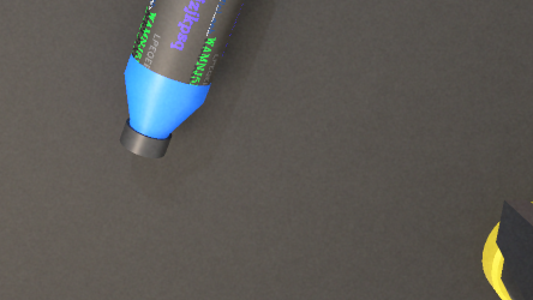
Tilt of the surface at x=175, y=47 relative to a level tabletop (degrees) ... 9 degrees
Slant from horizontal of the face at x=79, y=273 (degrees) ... 0 degrees
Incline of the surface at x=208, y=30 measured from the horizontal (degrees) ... 23 degrees
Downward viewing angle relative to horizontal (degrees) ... 66 degrees
